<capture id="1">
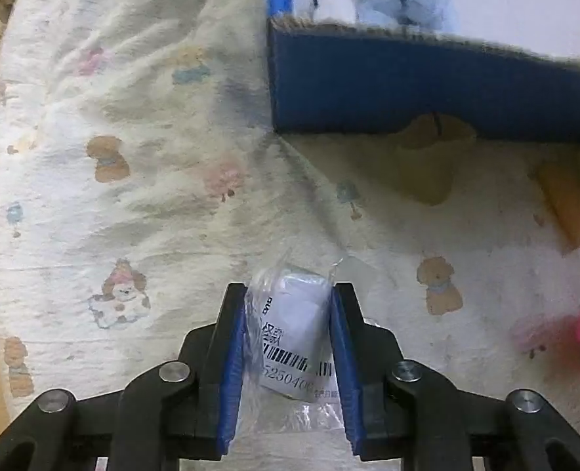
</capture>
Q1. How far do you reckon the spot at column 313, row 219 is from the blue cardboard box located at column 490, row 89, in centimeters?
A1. 9.5

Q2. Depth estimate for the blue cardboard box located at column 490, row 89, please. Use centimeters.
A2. 11.7

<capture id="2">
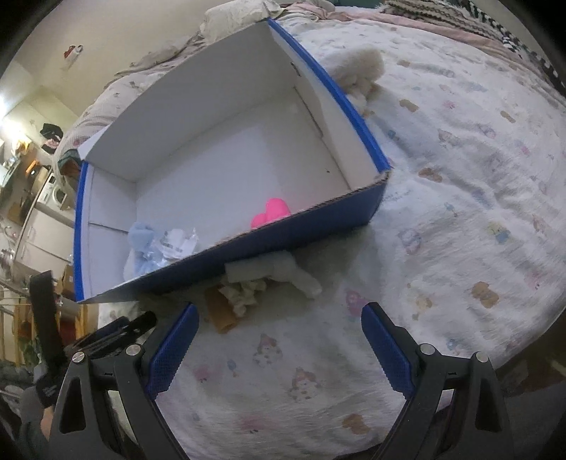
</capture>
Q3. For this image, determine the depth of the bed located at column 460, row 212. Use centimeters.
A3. 15.6

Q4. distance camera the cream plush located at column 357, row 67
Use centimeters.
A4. 19.9

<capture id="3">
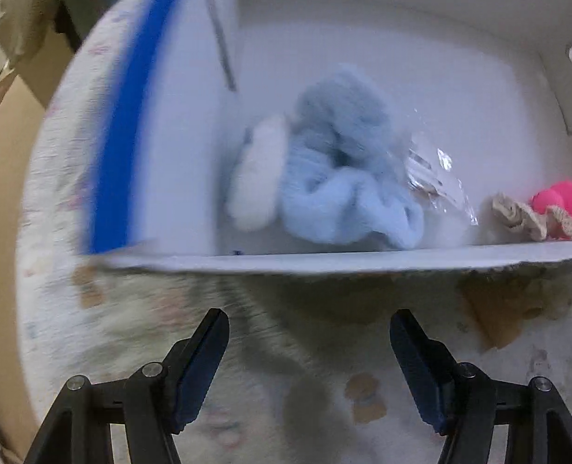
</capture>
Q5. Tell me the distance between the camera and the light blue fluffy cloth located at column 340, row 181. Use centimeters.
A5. 12.9

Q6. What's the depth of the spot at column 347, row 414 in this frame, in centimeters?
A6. 12.3

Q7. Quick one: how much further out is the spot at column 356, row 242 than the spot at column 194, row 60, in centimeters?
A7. 4.8

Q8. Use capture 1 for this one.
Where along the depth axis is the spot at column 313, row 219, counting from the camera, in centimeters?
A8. 18.2

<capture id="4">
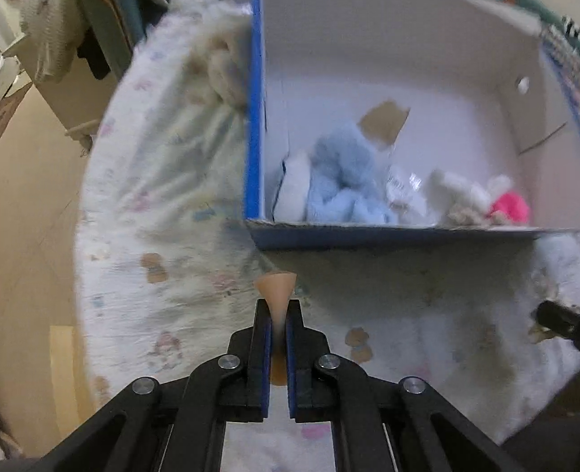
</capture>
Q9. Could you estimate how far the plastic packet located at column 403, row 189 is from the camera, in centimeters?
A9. 22.5

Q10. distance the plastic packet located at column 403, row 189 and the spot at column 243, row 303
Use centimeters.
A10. 16.3

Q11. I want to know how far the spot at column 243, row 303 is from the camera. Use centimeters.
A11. 20.4

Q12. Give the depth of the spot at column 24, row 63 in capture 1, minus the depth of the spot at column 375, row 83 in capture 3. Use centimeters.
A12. 3.4

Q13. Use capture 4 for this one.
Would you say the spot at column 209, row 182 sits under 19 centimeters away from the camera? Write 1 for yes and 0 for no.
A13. 0

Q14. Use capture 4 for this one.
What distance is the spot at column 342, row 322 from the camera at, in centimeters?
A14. 20.2

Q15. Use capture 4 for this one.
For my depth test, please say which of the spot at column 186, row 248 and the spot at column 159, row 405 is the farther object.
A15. spot at column 186, row 248

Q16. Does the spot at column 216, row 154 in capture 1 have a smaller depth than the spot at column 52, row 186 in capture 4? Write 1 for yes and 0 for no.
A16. 1

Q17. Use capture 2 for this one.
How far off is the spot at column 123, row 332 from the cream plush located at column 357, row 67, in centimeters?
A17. 40.1

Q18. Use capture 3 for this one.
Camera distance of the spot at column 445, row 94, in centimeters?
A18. 17.2

